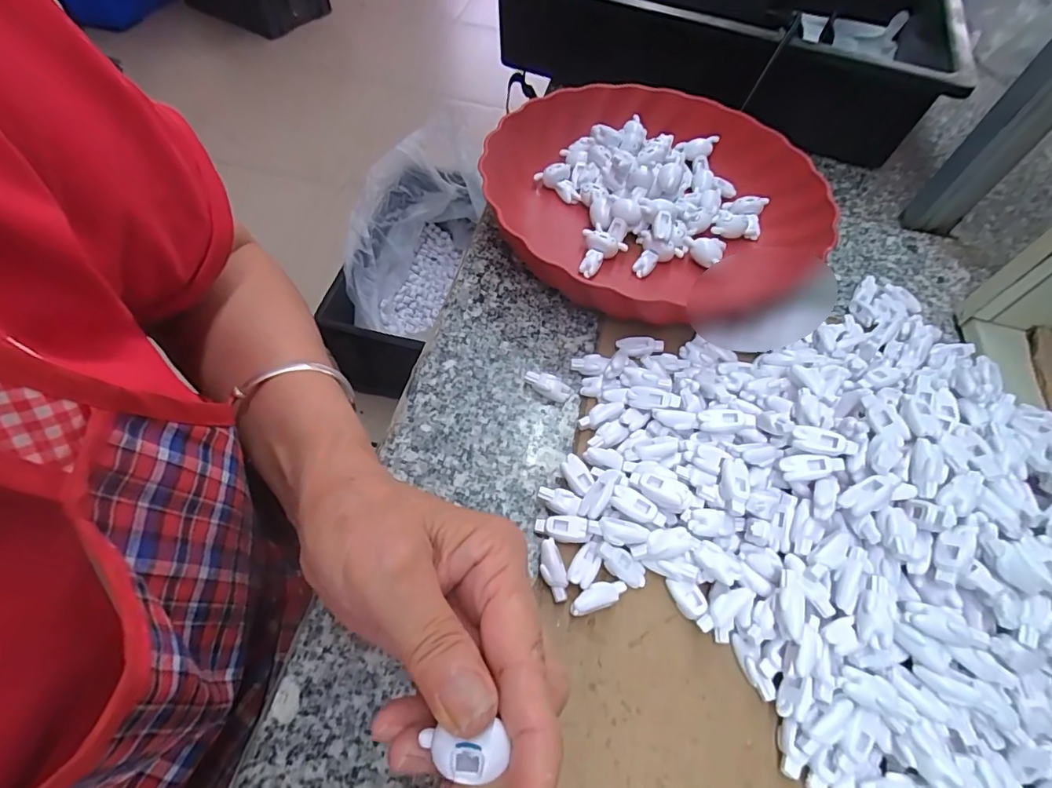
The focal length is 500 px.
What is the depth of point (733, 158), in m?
0.356
